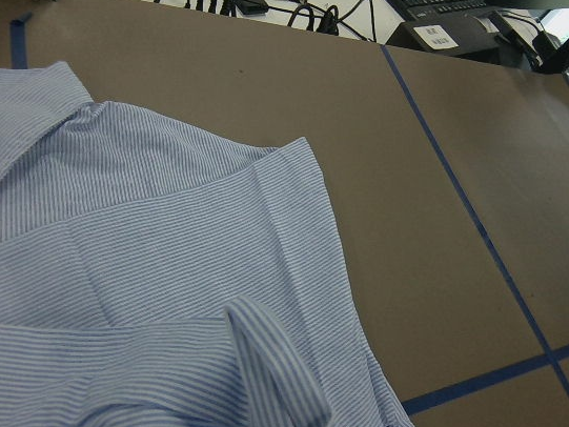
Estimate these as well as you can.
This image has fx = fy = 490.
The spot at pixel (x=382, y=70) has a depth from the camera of fifty-seven centimetres.
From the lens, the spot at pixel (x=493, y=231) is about fifty centimetres away.
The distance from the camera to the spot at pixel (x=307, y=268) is thirty-five centimetres.
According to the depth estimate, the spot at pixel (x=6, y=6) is thirty-eight centimetres from the camera.
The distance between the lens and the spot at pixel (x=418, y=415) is thirty-four centimetres.
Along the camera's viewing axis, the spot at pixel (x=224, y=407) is twenty-five centimetres out.
